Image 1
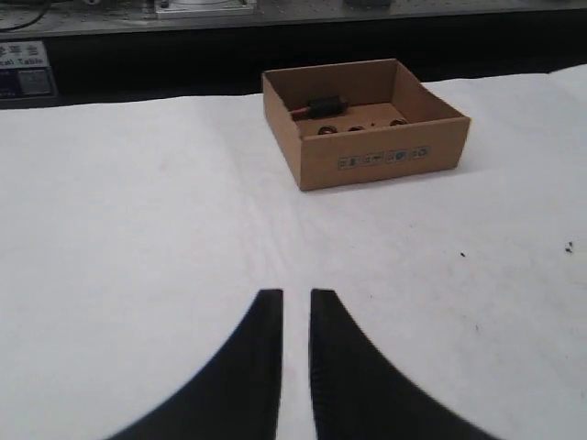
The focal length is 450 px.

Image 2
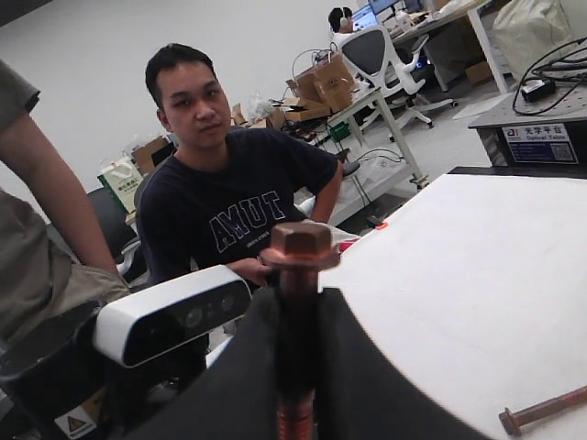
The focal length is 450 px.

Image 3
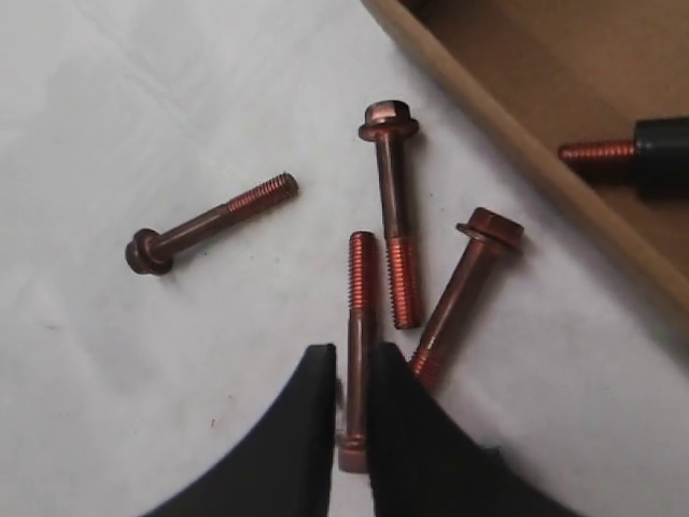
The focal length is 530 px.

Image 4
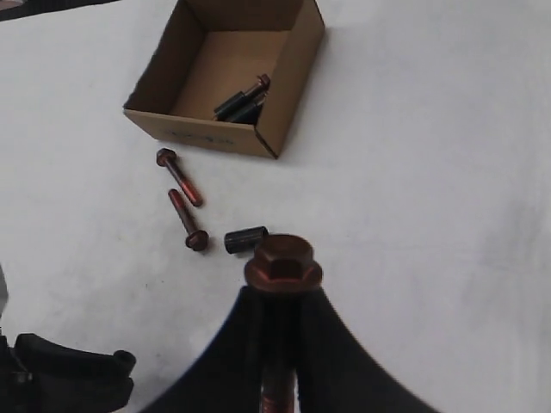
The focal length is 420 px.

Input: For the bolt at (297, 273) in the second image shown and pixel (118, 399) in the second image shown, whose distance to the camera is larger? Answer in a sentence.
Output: Between the bolt at (297, 273) in the second image shown and pixel (118, 399) in the second image shown, the one lying at greater depth is pixel (118, 399) in the second image shown.
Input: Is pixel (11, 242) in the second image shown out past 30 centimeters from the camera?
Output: yes
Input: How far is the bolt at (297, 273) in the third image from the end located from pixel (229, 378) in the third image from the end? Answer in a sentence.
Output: A string stretched from the bolt at (297, 273) in the third image from the end to pixel (229, 378) in the third image from the end would measure 3.2 centimeters.
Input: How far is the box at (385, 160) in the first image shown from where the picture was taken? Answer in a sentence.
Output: Looking through the camera, the box at (385, 160) in the first image shown is about 38.5 centimeters away.
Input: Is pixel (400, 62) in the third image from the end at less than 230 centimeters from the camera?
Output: no
